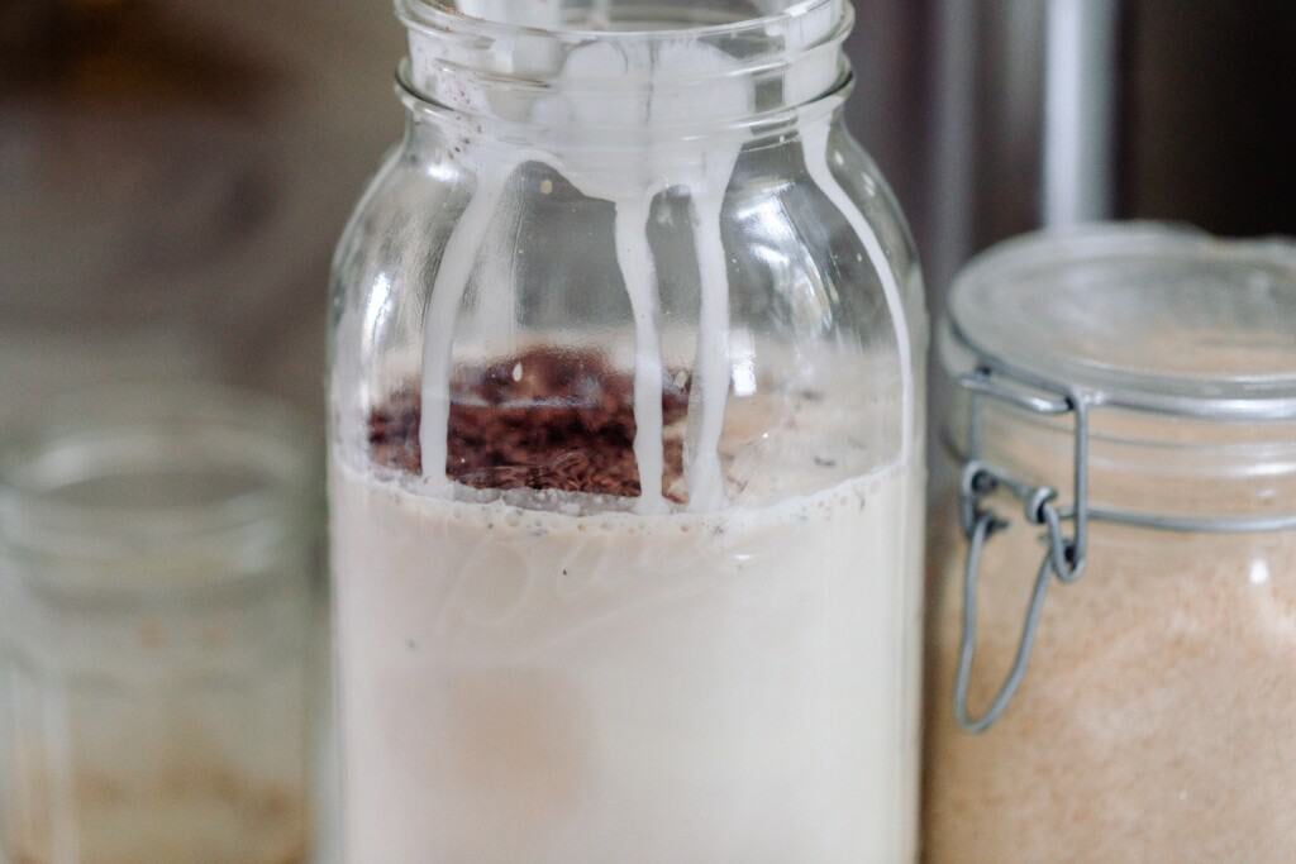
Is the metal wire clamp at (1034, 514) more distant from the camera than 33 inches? no
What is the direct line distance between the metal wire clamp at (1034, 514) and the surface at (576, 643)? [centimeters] 9.1 centimeters
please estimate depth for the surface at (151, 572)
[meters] 0.557 meters
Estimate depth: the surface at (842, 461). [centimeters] 43.3 centimeters
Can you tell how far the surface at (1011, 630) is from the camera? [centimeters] 47.3 centimeters
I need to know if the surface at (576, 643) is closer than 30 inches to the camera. yes
